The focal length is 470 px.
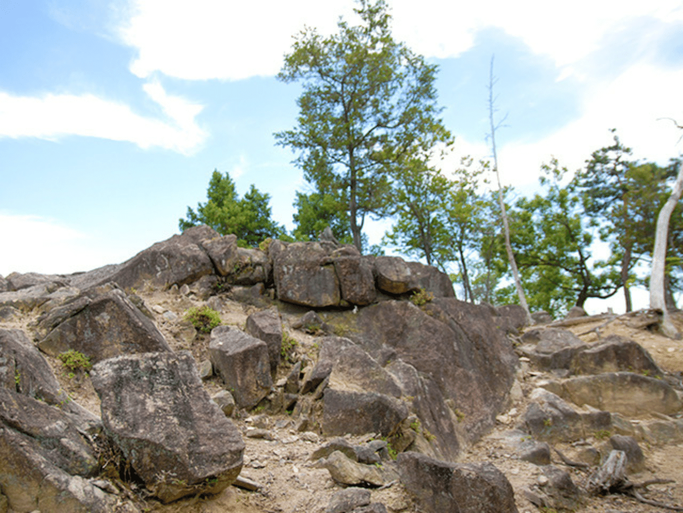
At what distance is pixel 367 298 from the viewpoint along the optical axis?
11.2 metres

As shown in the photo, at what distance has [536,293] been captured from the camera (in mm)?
33688

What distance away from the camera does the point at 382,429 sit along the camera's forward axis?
6.92 metres

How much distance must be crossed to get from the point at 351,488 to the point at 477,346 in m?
7.54

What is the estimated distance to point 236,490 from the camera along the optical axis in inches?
186

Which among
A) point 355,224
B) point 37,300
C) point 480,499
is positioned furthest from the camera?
point 355,224

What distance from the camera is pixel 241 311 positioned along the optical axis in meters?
10.5

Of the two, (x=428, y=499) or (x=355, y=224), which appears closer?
(x=428, y=499)

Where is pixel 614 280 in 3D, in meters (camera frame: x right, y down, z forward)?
(16.72, 1.49, 28.80)

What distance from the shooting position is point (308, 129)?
80.9 feet

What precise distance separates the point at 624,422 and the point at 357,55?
1997 cm

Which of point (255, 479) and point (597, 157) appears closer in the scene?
point (255, 479)

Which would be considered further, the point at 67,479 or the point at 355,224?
the point at 355,224

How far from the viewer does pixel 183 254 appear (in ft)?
36.2

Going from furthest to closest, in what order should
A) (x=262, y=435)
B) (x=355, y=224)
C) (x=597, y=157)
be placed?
(x=597, y=157) → (x=355, y=224) → (x=262, y=435)

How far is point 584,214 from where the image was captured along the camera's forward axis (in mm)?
28844

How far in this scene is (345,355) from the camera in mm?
8250

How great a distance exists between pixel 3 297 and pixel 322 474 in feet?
20.4

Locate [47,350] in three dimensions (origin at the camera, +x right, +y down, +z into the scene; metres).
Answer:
(-4.06, 1.29, 6.50)

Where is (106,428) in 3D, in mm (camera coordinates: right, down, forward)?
(-2088, 1524, 4176)

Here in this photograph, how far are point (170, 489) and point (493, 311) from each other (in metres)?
12.0

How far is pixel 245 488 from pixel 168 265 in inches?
281

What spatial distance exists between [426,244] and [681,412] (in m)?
16.2
